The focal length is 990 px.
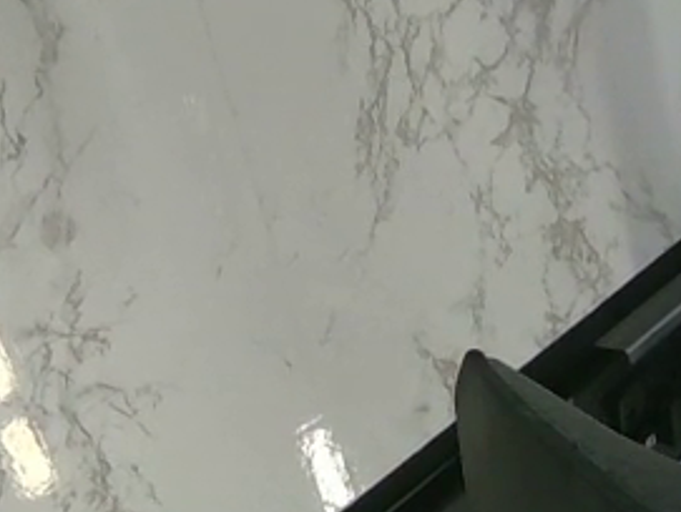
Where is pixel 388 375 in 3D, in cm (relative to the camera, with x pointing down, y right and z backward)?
(5.1, 1.9, -42.7)

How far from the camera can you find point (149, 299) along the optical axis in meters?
0.34

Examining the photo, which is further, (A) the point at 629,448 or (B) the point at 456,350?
(B) the point at 456,350

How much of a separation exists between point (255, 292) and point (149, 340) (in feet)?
0.16

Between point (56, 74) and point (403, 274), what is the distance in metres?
0.18

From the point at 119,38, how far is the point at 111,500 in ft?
0.52

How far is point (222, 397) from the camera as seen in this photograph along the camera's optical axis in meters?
0.37

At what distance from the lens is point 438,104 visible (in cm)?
42.4

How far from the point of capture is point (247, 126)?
0.36 m

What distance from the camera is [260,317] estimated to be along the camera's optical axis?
0.38m

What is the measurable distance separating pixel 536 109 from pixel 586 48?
0.05m

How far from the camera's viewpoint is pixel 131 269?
1.090 feet

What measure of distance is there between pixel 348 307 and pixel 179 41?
0.432 ft

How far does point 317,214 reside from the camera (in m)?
0.39

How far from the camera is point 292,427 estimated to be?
0.39m

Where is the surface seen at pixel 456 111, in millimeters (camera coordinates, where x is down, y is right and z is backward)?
(-62, 48, -432)

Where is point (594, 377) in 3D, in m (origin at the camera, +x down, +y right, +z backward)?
(0.064, 0.130, -0.533)

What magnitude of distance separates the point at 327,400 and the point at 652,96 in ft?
0.82

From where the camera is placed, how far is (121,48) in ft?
1.04
